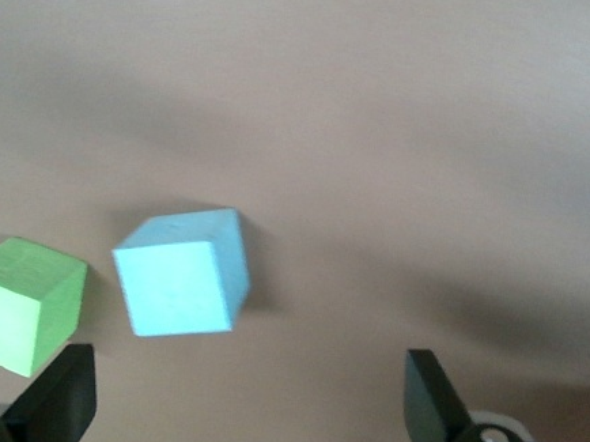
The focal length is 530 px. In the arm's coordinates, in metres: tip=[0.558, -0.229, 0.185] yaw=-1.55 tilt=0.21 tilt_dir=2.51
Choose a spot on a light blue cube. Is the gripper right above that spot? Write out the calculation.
Light blue cube: pixel (178, 287)
Going straight down, the gripper lands at: (304, 198)
Offset right in the picture: about -0.070 m
Offset up in the picture: about -0.040 m
Picture right, in the arm's axes = (cos(yaw), sin(yaw)) = (cos(-1.55), sin(-1.55)) = (0.021, -1.000)
Picture up, in the arm's axes = (-sin(yaw), cos(yaw)) = (1.000, 0.021)
Move = offset right * picture right + offset up * picture up = -0.070 * (0.021, -1.000) + (-0.040) * (1.000, 0.021) = (-0.041, 0.069) m
New position = tip + move = (0.558, -0.229) + (-0.041, 0.069) = (0.517, -0.160) m
Length of the move = sqrt((-0.041)^2 + 0.069^2) = 0.080 m
Lined up (within 0.02 m)? 0.080 >= 0.02, so no
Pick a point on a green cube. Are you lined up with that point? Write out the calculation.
Green cube: pixel (15, 305)
Going straight down, the gripper lands at: (304, 198)
Offset right in the picture: about -0.179 m
Offset up in the picture: about -0.058 m
Picture right, in the arm's axes = (cos(yaw), sin(yaw)) = (cos(-1.55), sin(-1.55)) = (0.021, -1.000)
Picture up, in the arm's axes = (-sin(yaw), cos(yaw)) = (1.000, 0.021)
Move = offset right * picture right + offset up * picture up = -0.179 * (0.021, -1.000) + (-0.058) * (1.000, 0.021) = (-0.062, 0.178) m
New position = tip + move = (0.558, -0.229) + (-0.062, 0.178) = (0.496, -0.051) m
Length of the move = sqrt((-0.062)^2 + 0.178^2) = 0.188 m
Lined up (within 0.02 m)? 0.188 >= 0.02, so no
